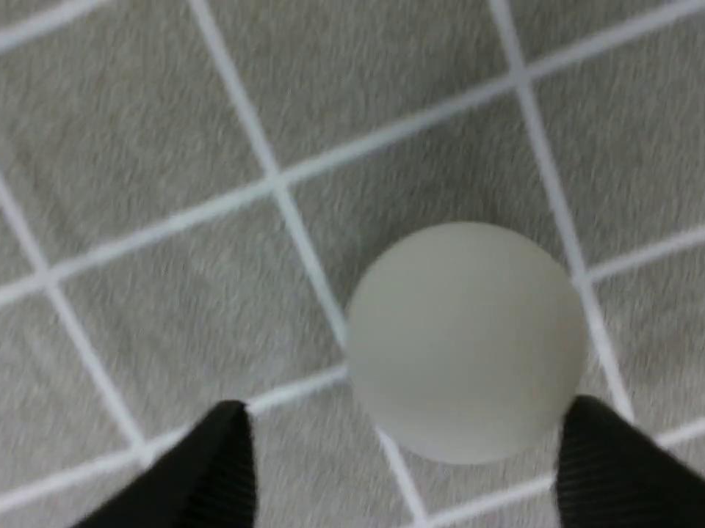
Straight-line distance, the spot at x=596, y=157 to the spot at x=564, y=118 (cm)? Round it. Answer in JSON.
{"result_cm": 1}

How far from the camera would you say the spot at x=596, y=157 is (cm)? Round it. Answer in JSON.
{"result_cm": 12}

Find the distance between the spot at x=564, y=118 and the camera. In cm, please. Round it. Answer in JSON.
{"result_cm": 12}

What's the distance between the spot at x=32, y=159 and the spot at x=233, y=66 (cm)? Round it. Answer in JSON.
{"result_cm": 4}

